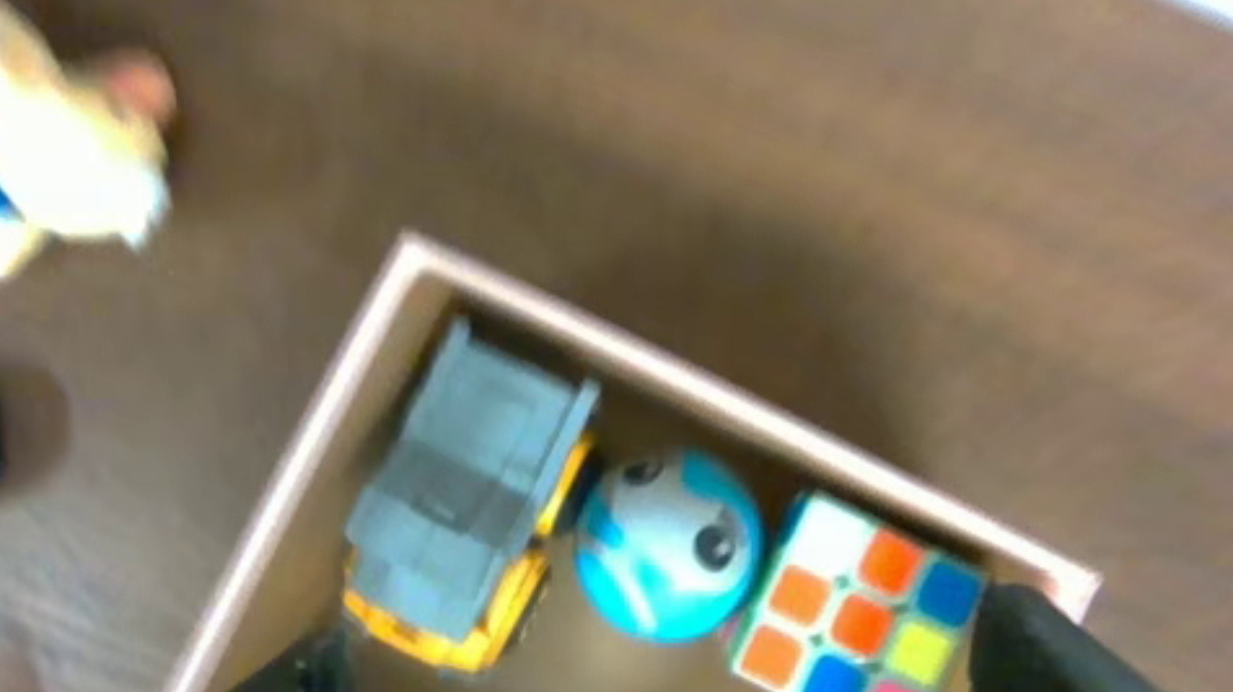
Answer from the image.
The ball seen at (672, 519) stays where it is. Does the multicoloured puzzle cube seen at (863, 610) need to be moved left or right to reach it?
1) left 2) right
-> 1
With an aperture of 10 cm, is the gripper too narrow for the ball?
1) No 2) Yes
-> 1
